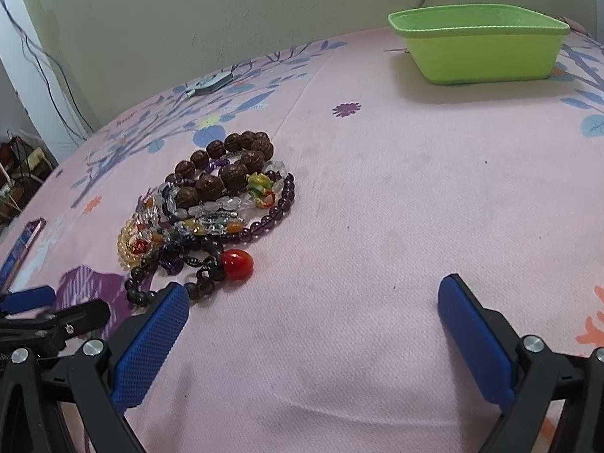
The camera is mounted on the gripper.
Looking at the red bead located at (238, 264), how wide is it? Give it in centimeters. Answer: about 1.6 cm
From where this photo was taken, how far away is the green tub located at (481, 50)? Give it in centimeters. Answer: about 19.9 cm
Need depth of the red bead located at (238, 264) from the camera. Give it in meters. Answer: about 0.144 m
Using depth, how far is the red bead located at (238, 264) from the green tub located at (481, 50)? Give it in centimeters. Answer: about 24.1 cm
